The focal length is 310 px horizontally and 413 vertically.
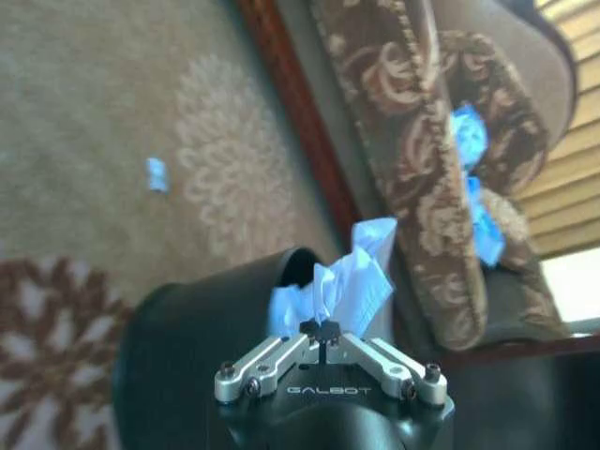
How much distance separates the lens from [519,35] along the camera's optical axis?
146.2 centimetres

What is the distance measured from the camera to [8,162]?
1.184 ft

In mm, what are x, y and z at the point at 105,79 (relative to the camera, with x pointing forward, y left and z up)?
(483, 318, 178)

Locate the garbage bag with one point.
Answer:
[352, 276]

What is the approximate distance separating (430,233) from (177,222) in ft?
2.282

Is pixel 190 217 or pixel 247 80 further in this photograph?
pixel 247 80

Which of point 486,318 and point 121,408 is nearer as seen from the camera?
point 121,408

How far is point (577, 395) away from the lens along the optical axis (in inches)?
23.73

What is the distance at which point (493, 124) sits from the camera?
1.372m

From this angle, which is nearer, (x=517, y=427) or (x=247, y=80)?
(x=517, y=427)

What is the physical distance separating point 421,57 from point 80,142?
0.662m

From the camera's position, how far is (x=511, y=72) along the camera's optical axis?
4.362 feet

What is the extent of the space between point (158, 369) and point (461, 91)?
134.0 cm

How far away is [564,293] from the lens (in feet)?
8.062

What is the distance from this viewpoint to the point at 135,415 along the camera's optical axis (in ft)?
1.312

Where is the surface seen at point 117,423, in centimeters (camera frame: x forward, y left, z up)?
(40.9, 25.3, -19.8)

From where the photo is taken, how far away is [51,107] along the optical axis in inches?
16.16

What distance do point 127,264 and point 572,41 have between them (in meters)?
2.642
